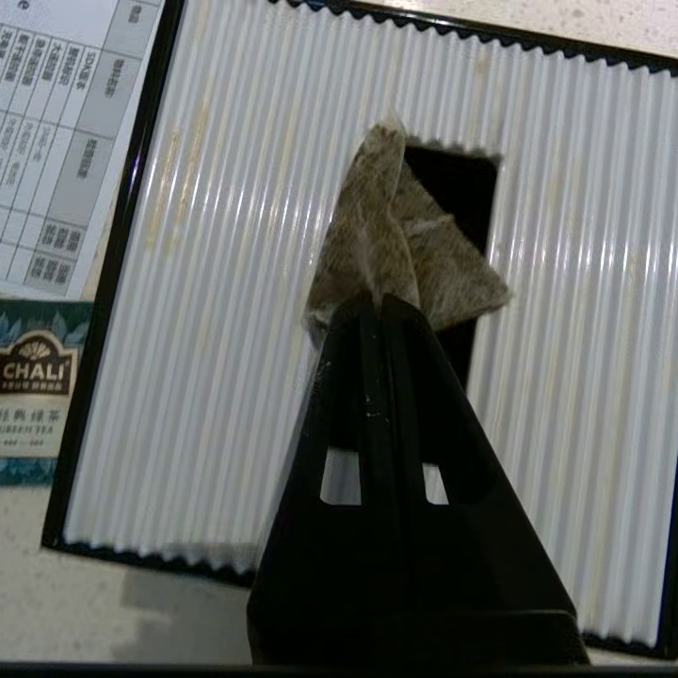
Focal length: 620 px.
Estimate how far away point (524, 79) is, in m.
0.14
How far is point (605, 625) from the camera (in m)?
0.13
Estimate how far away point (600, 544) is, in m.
0.13
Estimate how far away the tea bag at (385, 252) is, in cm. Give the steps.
Actual size ≈ 3.8 cm
Endpoints: (305, 307), (445, 212)
Apparent size = √((445 - 305)² + (307 - 212)²) = 169 px
Distance = focal length × actual size / apparent size = 620 × 3.8 / 169 = 13.9 cm
